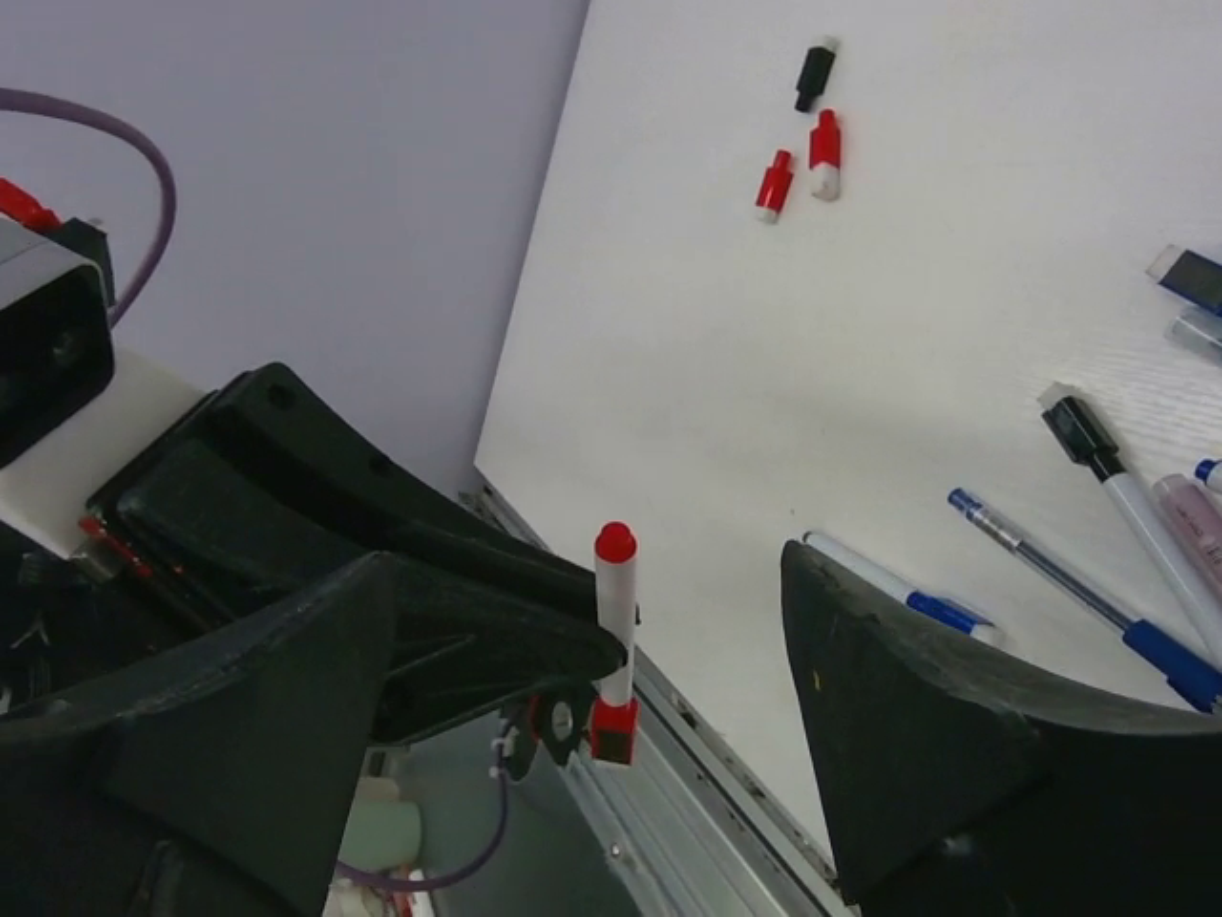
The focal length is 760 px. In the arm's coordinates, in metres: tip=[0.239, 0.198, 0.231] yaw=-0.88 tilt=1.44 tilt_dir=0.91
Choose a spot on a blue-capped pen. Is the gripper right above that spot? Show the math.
Blue-capped pen: pixel (1194, 679)
Going straight down, the gripper lands at: (1129, 653)
Error right in the picture ≈ 0.016 m
Error up in the picture ≈ -0.011 m
Picture right, in the arm's axes = (cos(yaw), sin(yaw)) = (cos(-0.88), sin(-0.88)) = (0.637, -0.771)
Picture up, in the arm's axes = (-sin(yaw), cos(yaw)) = (0.771, 0.637)
Move = error right × picture right + error up × picture up = 0.016 × (0.637, -0.771) + (-0.011) × (0.771, 0.637) = (0.002, -0.019) m
New position = tip + move = (0.239, 0.198) + (0.002, -0.019) = (0.241, 0.179) m
Length of the move = √(0.002² + (-0.019)²) = 0.019 m
Lined up (within 0.02 m)? 0.019 < 0.02, so yes
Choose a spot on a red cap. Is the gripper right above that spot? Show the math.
Red cap: pixel (617, 543)
Going straight down, the gripper lands at: (1129, 653)
Error right in the picture ≈ -0.023 m
Error up in the picture ≈ 0.014 m
Picture right, in the arm's axes = (cos(yaw), sin(yaw)) = (cos(-0.88), sin(-0.88)) = (0.637, -0.771)
Picture up, in the arm's axes = (-sin(yaw), cos(yaw)) = (0.771, 0.637)
Move = error right × picture right + error up × picture up = -0.023 × (0.637, -0.771) + 0.014 × (0.771, 0.637) = (-0.004, 0.027) m
New position = tip + move = (0.239, 0.198) + (-0.004, 0.027) = (0.235, 0.225) m
Length of the move = √((-0.004)² + 0.027²) = 0.027 m
Lined up (within 0.02 m)? 0.027 ≥ 0.02, so no
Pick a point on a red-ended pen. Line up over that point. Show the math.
Red-ended pen: pixel (778, 176)
Going straight down, the gripper lands at: (1129, 653)
Error right in the picture ≈ -0.101 m
Error up in the picture ≈ 0.287 m
Picture right, in the arm's axes = (cos(yaw), sin(yaw)) = (cos(-0.88), sin(-0.88)) = (0.637, -0.771)
Picture up, in the arm's axes = (-sin(yaw), cos(yaw)) = (0.771, 0.637)
Move = error right × picture right + error up × picture up = -0.101 × (0.637, -0.771) + 0.287 × (0.771, 0.637) = (0.157, 0.261) m
New position = tip + move = (0.239, 0.198) + (0.157, 0.261) = (0.396, 0.459) m
Length of the move = √(0.157² + 0.261²) = 0.305 m
Lined up already (within 0.02 m)? 0.305 ≥ 0.02, so no
